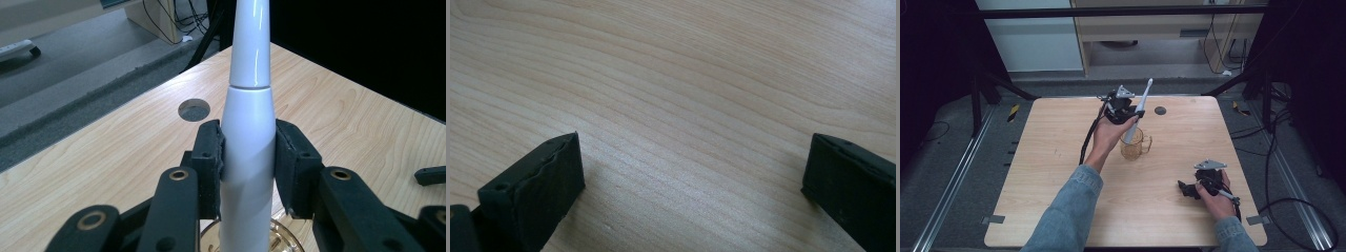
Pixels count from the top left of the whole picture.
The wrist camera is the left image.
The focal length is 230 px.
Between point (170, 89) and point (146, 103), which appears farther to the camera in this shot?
point (170, 89)

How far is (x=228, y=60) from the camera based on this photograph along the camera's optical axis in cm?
44.3

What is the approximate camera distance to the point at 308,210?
0.260ft

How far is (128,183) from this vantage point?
274 millimetres

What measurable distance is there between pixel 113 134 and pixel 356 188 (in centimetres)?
32.2

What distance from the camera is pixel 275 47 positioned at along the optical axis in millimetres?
477

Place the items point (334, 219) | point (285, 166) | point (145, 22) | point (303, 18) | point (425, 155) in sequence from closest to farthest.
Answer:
point (334, 219) < point (285, 166) < point (425, 155) < point (303, 18) < point (145, 22)

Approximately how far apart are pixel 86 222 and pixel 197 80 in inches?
14.22

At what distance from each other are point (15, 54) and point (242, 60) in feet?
5.886

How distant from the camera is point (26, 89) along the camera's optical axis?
1.240 meters

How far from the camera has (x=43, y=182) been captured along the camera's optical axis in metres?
0.273

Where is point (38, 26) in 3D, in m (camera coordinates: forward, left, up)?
(0.988, 0.806, 0.439)

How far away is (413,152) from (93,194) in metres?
0.422

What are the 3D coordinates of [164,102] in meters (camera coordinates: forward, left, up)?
(0.364, 0.093, 0.038)

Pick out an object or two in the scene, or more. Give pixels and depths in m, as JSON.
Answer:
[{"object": "white electric toothbrush", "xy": [249, 105], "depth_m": 0.088}]

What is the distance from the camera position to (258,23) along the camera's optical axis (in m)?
0.086

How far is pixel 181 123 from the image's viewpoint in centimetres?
33.7
